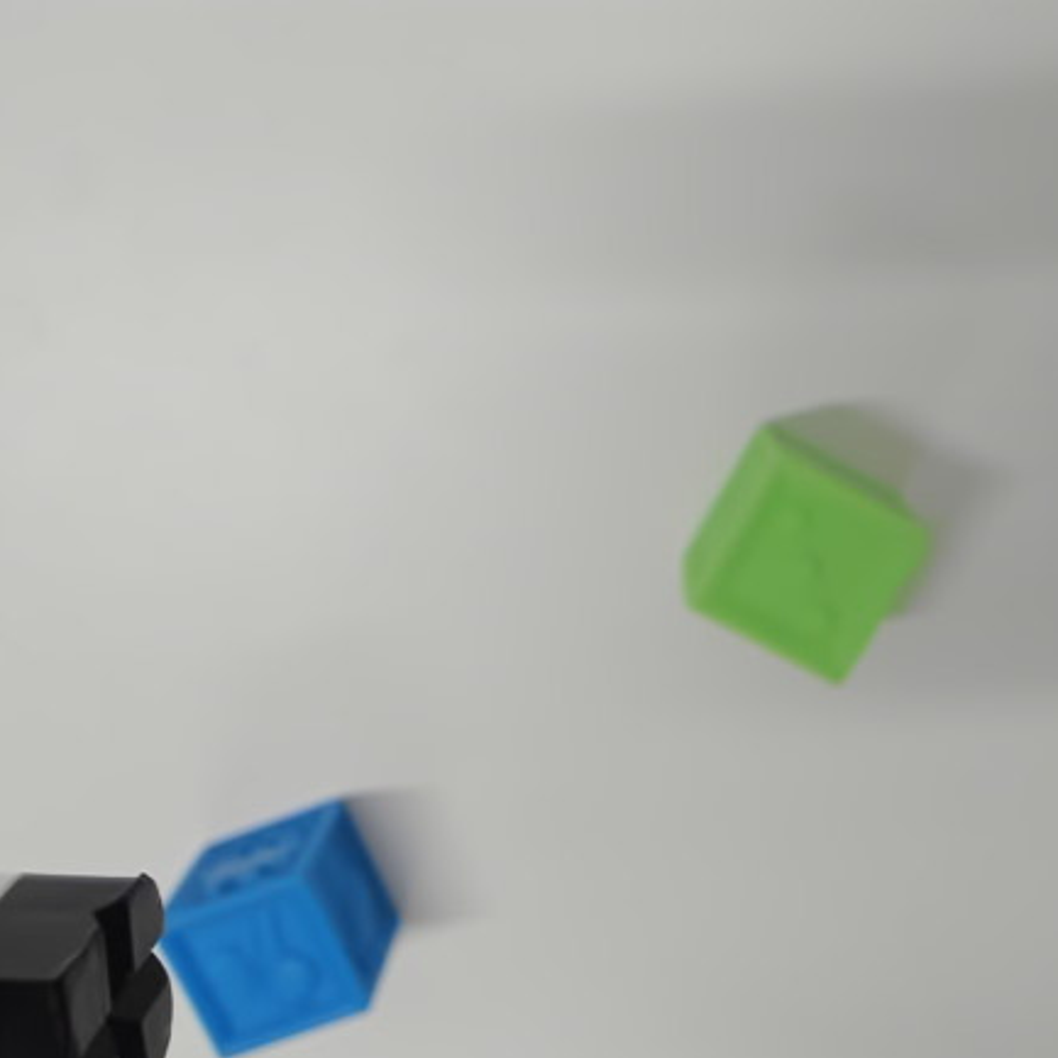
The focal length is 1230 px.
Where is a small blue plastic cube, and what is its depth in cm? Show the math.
Location: (277, 927)
Edges: (244, 835), (317, 1027)
Size in pixels = √((317 − 244)² + (1027 − 835)²) = 205 px
Physical size ≈ 7.1 cm
Distance from the camera = focal length × physical size / size in pixels = 1230 × 7.1 / 205 = 42.6 cm
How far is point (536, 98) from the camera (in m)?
0.38
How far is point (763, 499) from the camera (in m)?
0.36
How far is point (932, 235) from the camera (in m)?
0.39
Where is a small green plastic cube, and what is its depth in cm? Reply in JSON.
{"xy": [805, 550], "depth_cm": 36.4}
